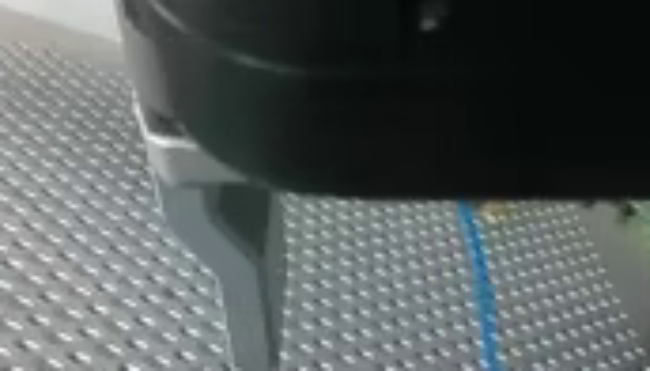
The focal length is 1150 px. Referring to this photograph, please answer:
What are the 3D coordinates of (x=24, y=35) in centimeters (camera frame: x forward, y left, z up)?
(78.6, 19.8, 9.7)

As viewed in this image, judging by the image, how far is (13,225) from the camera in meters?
0.543

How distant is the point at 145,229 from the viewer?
577mm

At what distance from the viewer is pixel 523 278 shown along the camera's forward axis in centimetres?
66.0

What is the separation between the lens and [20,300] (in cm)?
48.6

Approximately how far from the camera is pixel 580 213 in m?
0.798

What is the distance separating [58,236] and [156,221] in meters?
0.059

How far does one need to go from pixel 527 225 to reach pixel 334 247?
0.175 meters

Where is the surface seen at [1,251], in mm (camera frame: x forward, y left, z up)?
(516, 142, -30)

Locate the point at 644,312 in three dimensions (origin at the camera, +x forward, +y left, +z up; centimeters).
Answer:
(66.9, -19.0, -7.5)

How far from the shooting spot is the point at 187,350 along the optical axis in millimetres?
486

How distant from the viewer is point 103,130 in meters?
0.677

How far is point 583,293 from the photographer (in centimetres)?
66.6

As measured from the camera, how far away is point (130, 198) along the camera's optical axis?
0.605 m
